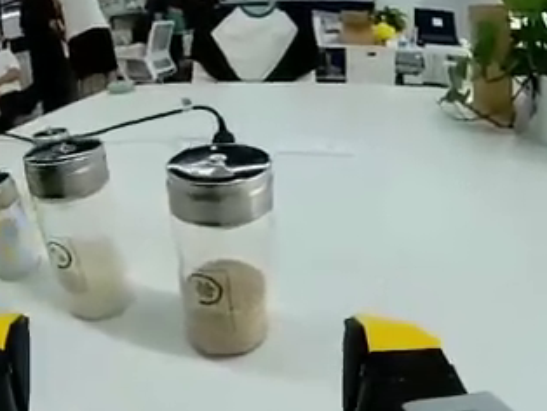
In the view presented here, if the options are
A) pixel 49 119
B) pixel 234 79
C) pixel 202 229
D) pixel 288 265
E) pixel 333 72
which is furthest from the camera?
pixel 333 72

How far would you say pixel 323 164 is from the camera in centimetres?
49.2

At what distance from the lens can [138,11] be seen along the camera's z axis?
4487 millimetres

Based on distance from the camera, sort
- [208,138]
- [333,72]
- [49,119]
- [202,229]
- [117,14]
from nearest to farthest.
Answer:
1. [202,229]
2. [208,138]
3. [49,119]
4. [333,72]
5. [117,14]

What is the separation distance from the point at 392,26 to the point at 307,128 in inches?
99.60

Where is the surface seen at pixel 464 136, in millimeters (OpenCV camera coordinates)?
(357, -110, 605)

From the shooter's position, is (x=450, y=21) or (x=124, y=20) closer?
(x=450, y=21)

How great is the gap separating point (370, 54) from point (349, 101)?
6.457 feet

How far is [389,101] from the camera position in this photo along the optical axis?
0.839 meters

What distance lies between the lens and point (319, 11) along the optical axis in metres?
4.131

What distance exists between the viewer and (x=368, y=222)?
0.362m

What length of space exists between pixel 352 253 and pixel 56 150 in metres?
0.247

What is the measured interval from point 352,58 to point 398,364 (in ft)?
9.077

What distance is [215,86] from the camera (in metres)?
1.055

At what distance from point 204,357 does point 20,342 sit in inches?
5.65

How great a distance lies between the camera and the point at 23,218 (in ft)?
0.807

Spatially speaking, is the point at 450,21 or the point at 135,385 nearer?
the point at 135,385

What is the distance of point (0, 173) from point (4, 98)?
2.226 meters

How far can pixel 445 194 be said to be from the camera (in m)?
0.411

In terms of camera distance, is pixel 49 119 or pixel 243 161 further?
pixel 49 119

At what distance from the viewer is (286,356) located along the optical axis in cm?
21.8

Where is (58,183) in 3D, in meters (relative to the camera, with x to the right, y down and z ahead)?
(-0.121, -0.010, 0.182)

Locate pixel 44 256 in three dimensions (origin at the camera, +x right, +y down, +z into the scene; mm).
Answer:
(-205, 53, 289)
